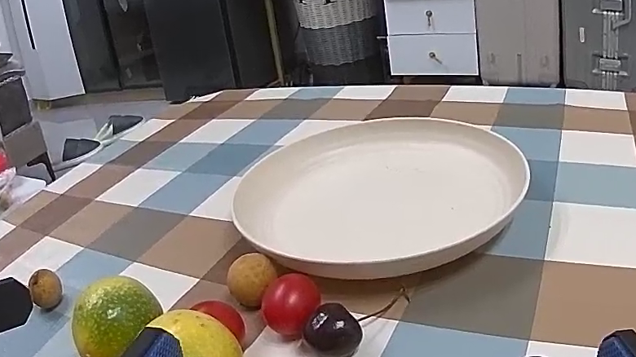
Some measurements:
A horizontal scan of the image sees the red tomato at pixel (291,299) before the small brown fruit at pixel (46,288). At which edge, left or right, does the scan finish?
left
Rotate the picture 90 degrees anticlockwise: which edge, bottom or top, is the small brown fruit at pixel (46,288) now closer to?
bottom
